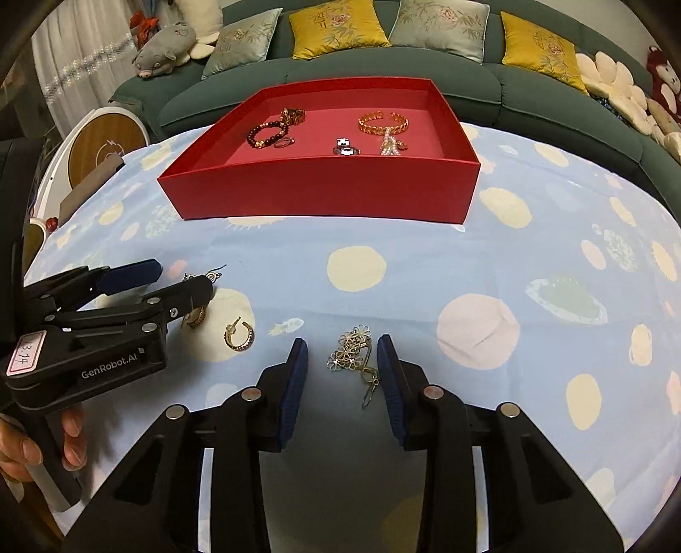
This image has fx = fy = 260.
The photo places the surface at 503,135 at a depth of 25 centimetres.
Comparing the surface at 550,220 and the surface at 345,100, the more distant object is the surface at 345,100.
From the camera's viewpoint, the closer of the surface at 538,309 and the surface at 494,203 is the surface at 538,309.
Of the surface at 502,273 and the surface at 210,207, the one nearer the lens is the surface at 502,273.
